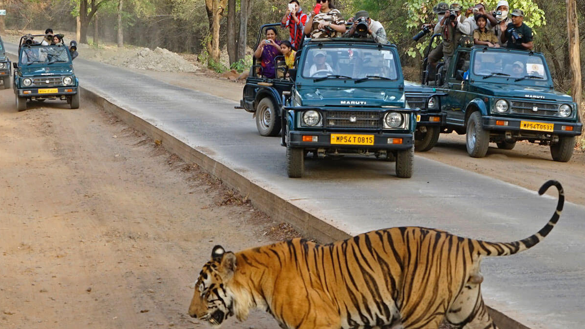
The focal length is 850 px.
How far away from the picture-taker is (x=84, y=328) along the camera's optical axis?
6.80m

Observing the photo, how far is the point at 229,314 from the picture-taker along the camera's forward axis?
504cm

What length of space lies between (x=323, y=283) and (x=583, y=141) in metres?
13.9

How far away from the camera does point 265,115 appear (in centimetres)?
1670

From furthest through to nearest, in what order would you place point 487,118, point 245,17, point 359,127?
1. point 245,17
2. point 487,118
3. point 359,127

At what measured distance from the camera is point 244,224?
10261 millimetres

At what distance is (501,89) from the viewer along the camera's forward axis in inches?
583

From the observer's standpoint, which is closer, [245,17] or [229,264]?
[229,264]

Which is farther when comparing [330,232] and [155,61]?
[155,61]

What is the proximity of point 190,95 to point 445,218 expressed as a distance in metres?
18.8

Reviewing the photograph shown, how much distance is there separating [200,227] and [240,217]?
0.53 m

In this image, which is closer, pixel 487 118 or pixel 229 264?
pixel 229 264

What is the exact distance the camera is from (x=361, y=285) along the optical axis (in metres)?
5.04

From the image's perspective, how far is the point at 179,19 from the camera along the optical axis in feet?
231

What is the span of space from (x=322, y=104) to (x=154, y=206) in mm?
2698

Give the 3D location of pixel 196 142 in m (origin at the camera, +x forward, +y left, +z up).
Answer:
(15.25, 1.72, 0.40)

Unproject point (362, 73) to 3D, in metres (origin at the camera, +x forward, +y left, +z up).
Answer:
(12.68, -1.03, 1.34)

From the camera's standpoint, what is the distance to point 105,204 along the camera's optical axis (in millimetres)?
11699

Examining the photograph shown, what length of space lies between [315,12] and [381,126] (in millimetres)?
3918

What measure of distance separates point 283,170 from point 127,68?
30991 mm

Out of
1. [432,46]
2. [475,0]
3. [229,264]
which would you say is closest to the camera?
[229,264]

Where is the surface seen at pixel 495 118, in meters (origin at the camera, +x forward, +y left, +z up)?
(14.47, -3.36, 0.76)

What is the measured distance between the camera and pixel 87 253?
9.18 m
